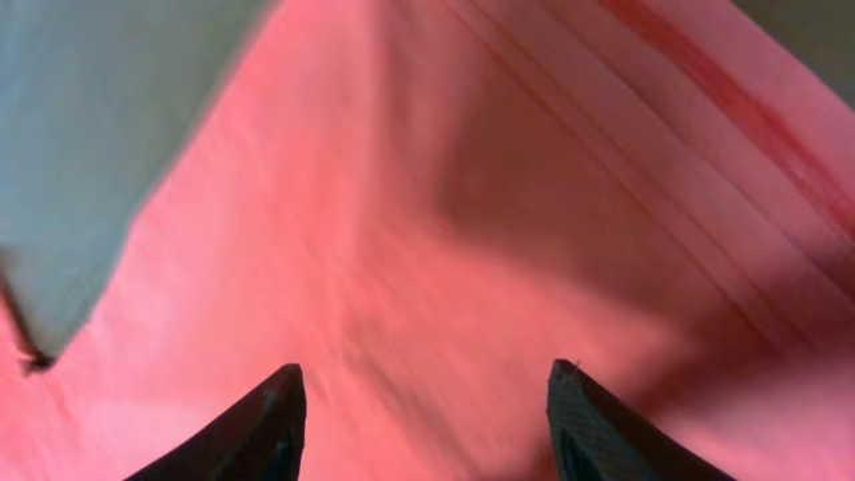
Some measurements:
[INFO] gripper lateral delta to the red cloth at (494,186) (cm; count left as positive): -2.3
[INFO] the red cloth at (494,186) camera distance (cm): 14.1
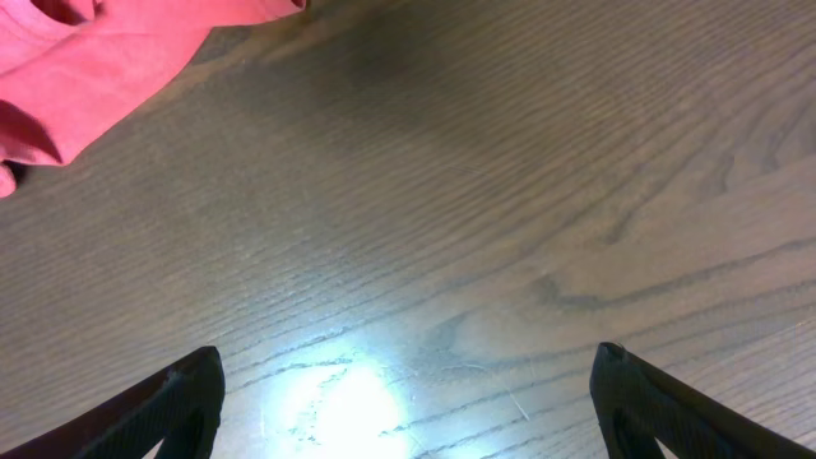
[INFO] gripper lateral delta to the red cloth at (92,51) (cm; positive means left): +17.5
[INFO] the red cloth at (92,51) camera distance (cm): 22.8
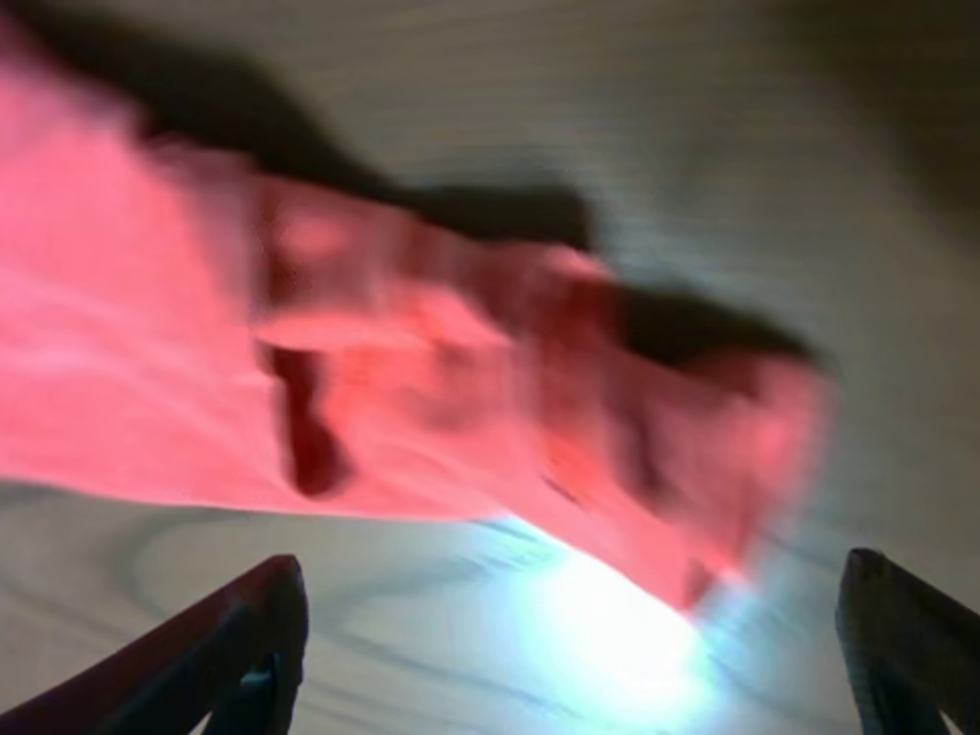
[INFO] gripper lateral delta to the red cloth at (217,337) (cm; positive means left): +10.4
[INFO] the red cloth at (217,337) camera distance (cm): 19.5
